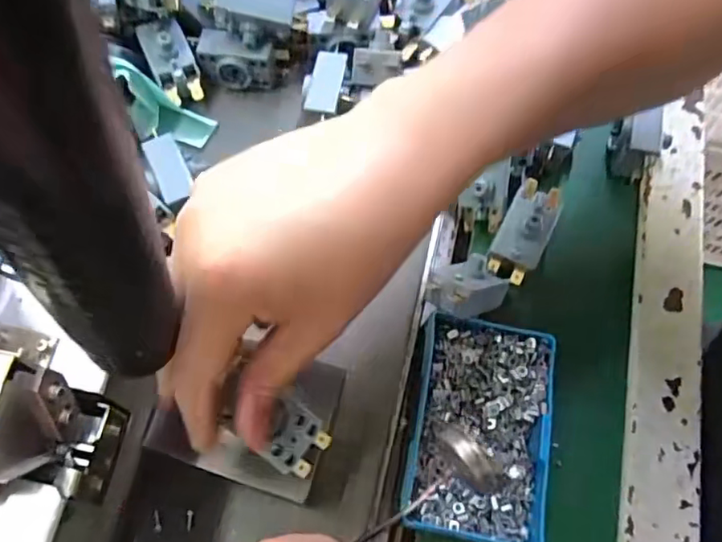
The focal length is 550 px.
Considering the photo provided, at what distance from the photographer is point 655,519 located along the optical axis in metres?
0.30

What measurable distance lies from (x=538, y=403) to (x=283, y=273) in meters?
0.18

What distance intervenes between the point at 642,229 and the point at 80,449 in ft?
1.14

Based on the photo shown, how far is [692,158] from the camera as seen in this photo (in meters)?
0.40

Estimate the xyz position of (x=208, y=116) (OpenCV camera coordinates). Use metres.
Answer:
(-0.099, -0.099, 0.353)

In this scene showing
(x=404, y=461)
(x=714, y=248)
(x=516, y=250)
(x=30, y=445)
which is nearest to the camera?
(x=30, y=445)

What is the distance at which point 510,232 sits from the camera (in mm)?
342

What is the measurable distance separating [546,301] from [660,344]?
66 millimetres

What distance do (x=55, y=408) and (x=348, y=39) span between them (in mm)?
278

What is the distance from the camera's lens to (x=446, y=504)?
0.28 meters

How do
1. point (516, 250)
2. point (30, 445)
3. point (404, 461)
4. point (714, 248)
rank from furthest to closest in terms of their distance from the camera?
point (714, 248)
point (516, 250)
point (404, 461)
point (30, 445)

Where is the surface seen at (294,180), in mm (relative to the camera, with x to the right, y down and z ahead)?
(-23, -30, 187)

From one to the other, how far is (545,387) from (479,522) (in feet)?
0.26

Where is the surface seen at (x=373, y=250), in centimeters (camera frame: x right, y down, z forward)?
(0.3, -0.7, 18.6)

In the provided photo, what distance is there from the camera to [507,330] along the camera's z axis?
313 millimetres

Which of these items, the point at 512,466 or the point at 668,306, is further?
the point at 668,306

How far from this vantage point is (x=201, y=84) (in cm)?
35.3

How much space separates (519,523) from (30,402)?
0.24m

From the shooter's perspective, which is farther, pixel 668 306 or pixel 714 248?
pixel 714 248

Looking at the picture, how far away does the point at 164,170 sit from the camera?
1.010 feet

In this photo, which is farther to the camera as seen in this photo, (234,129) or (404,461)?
(234,129)

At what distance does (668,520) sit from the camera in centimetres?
29.7

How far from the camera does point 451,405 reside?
0.30 metres
